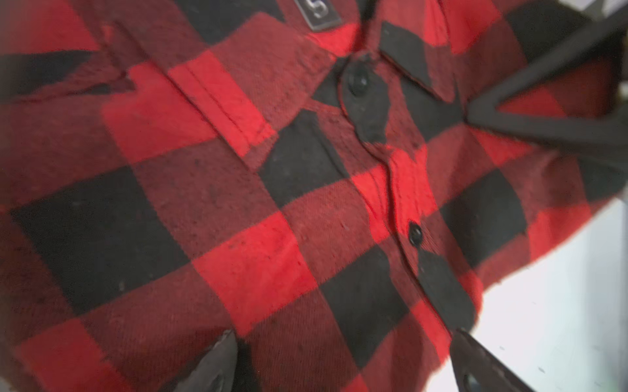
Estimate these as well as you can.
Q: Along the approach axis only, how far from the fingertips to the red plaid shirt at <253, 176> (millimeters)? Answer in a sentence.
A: Looking down the gripper's axis, the fingertips are behind the red plaid shirt at <253, 176> by 34 millimeters.
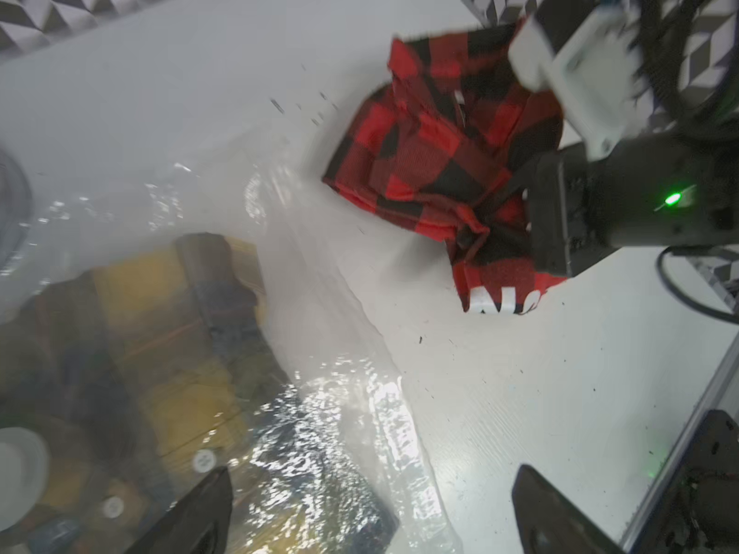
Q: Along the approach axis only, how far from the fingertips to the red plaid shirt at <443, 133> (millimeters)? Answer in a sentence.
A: Looking down the gripper's axis, the fingertips are behind the red plaid shirt at <443, 133> by 227 millimeters.
